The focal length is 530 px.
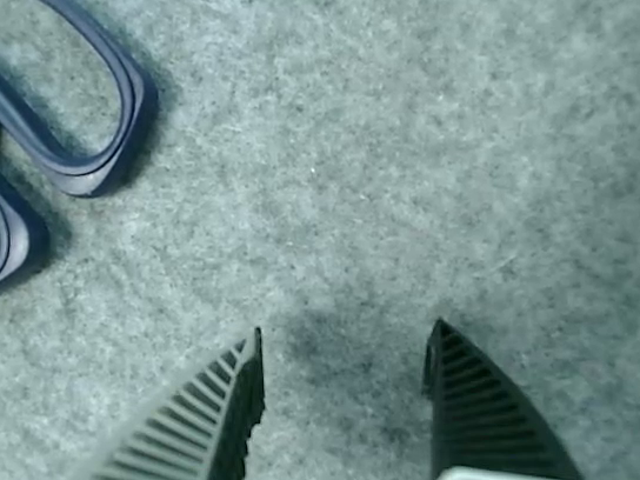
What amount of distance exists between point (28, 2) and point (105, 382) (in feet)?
0.30

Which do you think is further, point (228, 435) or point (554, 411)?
point (554, 411)

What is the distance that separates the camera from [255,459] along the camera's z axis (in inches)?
5.03

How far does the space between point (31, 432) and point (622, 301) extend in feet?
0.48

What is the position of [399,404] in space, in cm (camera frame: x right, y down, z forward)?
(1.9, 3.8, 12.3)

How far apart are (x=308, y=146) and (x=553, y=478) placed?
0.08 metres

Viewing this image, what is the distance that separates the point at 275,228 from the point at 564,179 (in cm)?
6.4

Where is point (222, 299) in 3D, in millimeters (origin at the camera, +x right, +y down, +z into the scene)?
(-23, 14, 126)

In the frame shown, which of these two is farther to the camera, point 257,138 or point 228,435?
point 257,138

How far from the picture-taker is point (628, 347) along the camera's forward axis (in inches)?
4.59

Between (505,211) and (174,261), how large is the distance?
0.252 ft

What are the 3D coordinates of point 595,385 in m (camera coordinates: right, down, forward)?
(0.061, 0.032, 0.118)

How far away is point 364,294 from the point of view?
0.400 ft

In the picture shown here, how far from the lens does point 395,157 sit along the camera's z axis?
4.68 inches

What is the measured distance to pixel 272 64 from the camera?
4.73 inches

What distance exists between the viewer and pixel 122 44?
0.12 m

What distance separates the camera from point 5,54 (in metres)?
0.13

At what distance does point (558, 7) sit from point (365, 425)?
0.330 feet

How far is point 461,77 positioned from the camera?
0.380 feet

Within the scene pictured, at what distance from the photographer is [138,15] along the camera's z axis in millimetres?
123
